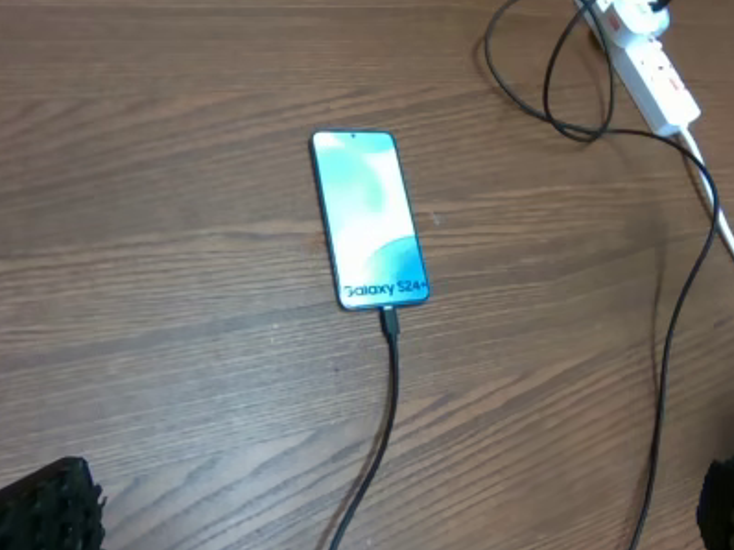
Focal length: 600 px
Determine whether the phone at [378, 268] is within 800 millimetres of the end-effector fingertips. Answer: Yes
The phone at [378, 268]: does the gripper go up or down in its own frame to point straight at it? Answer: Down
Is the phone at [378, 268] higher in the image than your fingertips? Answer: Yes
